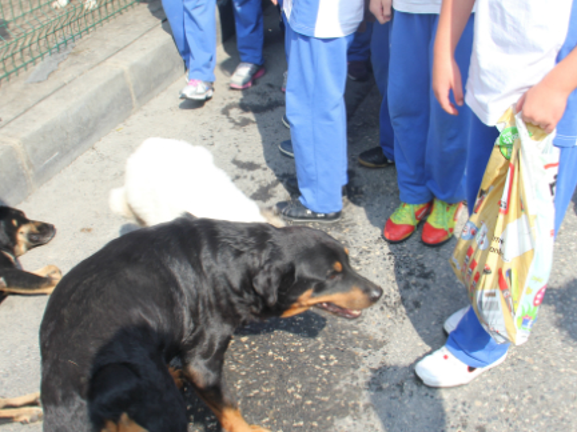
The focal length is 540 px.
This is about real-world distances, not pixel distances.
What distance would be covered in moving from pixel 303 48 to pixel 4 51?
2708 millimetres

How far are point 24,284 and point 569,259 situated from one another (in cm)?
296

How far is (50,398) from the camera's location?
175 cm

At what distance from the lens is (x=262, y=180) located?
3.73 meters

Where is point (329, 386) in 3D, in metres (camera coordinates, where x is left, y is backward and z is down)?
(-0.18, -2.41, 0.75)

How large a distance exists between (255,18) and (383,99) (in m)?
1.71

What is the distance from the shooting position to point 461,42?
240 cm

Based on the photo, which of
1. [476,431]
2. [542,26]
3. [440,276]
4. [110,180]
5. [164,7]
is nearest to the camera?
[542,26]

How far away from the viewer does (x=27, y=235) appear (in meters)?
3.12

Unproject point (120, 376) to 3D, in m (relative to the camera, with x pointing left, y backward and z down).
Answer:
(0.54, -1.75, 0.52)

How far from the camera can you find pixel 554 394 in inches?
92.8

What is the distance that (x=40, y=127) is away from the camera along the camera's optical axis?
11.7 ft

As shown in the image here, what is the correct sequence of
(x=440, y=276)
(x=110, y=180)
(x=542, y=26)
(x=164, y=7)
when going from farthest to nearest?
1. (x=164, y=7)
2. (x=110, y=180)
3. (x=440, y=276)
4. (x=542, y=26)

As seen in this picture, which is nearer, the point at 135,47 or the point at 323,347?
the point at 323,347

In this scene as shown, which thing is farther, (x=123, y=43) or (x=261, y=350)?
(x=123, y=43)

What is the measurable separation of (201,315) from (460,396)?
117cm

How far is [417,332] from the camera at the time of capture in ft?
8.73

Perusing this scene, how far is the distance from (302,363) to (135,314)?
2.91 feet

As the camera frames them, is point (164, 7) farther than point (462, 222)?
Yes

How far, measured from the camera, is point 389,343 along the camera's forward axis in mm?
2611

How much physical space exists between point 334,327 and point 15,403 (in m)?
1.47

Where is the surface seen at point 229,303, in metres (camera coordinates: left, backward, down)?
(0.25, -2.23, 0.36)

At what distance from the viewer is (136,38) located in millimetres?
4702
